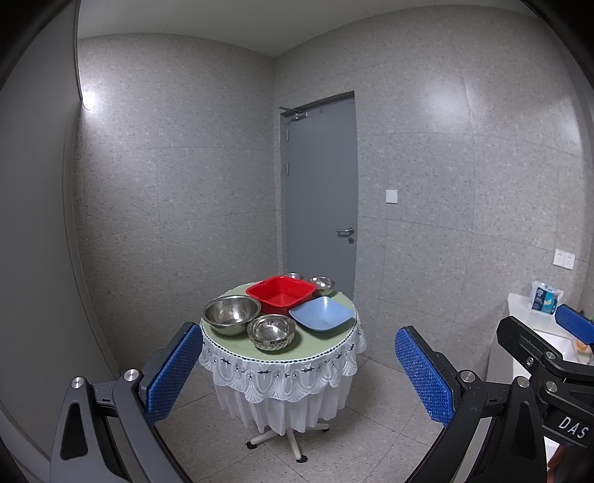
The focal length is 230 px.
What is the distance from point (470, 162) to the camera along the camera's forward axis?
940mm

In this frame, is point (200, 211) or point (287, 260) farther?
point (287, 260)

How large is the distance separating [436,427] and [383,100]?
2.142 metres

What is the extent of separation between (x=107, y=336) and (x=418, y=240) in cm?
234.3

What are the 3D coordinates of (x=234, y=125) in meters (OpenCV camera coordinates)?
(-0.534, -1.097, 1.691)

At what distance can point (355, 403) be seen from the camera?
1272mm

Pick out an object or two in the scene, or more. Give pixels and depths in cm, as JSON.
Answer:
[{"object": "square pale-blue plate", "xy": [321, 313], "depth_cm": 78.2}, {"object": "round worktop", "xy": [326, 344], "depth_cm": 65.8}, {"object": "square red plastic basin", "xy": [280, 294], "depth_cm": 96.3}, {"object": "smaller fluted steel bowl", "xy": [270, 330], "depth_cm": 65.9}, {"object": "large steel bowl", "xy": [230, 315], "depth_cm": 77.1}]

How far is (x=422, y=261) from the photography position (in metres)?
1.304

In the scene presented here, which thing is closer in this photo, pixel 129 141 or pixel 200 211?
pixel 129 141

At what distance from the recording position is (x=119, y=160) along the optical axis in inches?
44.61

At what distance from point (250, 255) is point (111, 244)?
4.064 feet

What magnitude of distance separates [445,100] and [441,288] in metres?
1.158

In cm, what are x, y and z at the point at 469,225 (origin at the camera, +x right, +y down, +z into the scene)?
(98.5, -16.6, 103.8)

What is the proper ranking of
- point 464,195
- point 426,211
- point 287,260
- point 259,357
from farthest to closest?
point 287,260
point 426,211
point 464,195
point 259,357

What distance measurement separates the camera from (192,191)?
160.3cm

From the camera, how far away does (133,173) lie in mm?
1235

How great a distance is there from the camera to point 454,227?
1113mm

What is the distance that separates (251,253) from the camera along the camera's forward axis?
2.124 meters
